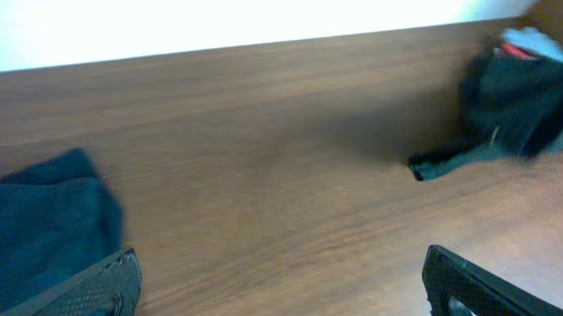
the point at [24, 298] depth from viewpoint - 10.6 in
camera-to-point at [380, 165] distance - 18.6 in
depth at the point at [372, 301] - 14.2 in
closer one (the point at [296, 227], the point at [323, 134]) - The point at [296, 227]
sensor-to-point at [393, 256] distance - 15.5 in
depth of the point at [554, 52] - 25.7 in
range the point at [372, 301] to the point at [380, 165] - 8.1 in
